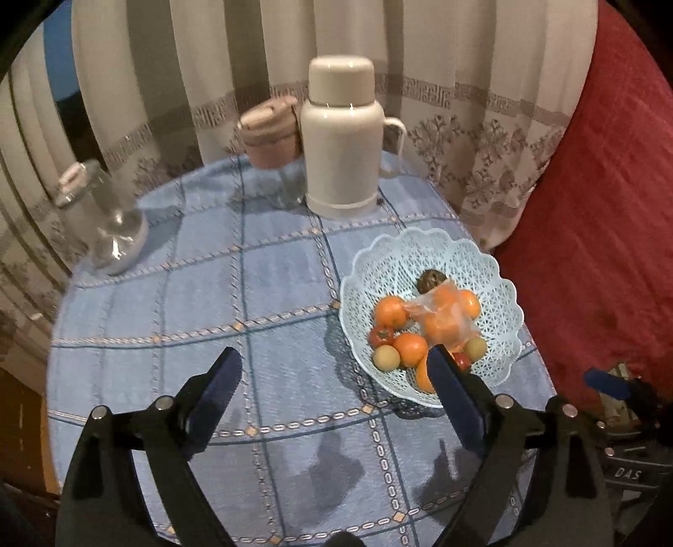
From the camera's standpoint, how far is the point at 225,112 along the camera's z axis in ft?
1.225

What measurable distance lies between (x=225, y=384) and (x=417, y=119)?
23.96 inches

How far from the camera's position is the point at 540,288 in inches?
31.25

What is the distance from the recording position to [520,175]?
666mm

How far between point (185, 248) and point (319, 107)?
0.982 ft

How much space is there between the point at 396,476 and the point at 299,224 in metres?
0.366

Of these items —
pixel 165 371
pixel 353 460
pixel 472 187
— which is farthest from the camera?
pixel 472 187

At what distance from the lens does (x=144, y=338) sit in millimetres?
285

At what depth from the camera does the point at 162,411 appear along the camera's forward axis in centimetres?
6.4

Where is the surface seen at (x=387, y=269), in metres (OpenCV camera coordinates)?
(0.067, -0.009, 0.321)

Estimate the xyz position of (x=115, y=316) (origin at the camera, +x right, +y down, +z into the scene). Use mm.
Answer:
(-350, 63, 300)

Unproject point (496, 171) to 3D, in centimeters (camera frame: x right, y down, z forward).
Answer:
(47.4, -31.0, 60.4)

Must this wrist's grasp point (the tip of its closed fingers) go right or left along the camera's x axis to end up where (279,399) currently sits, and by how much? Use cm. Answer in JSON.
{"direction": "left", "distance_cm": 5.8}

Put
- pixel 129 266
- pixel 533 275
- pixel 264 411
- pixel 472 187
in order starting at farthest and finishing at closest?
pixel 533 275, pixel 472 187, pixel 129 266, pixel 264 411

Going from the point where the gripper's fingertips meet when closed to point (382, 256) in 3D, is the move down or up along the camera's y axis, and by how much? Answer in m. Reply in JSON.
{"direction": "up", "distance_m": 0.060}

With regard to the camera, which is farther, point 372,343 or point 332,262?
point 332,262

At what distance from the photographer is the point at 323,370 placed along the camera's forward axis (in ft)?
0.886

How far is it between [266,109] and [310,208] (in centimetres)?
18.0

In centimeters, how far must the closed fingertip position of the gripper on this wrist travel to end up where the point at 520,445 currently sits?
10.0

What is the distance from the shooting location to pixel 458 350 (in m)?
0.254

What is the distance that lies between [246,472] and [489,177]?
33.48 inches

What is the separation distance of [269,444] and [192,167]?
578mm

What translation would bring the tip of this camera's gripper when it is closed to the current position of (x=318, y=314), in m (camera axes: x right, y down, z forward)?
(-0.019, 0.010, 0.179)

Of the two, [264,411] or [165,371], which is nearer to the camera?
[264,411]

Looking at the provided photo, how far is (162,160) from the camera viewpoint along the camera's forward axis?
17.74 inches

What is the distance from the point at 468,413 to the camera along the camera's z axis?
7.2 centimetres

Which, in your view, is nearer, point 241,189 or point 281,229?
point 281,229
